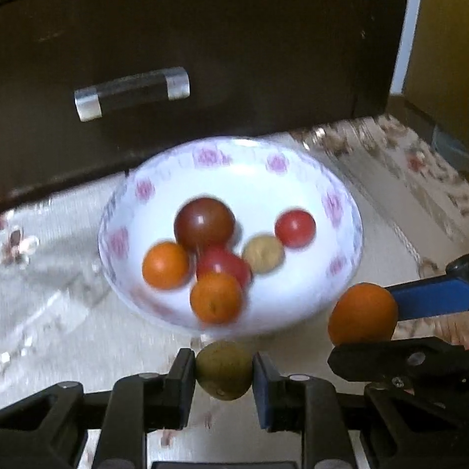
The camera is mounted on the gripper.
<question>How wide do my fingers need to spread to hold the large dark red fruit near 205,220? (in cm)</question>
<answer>Approximately 4.0 cm</answer>
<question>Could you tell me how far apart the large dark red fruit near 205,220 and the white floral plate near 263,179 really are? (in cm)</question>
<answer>Approximately 8.7 cm</answer>
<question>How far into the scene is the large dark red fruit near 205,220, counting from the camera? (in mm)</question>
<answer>Approximately 236 mm</answer>
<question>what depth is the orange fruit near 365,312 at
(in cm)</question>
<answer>Approximately 14.9 cm</answer>
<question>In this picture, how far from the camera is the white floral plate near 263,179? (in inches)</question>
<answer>Approximately 11.7 in</answer>
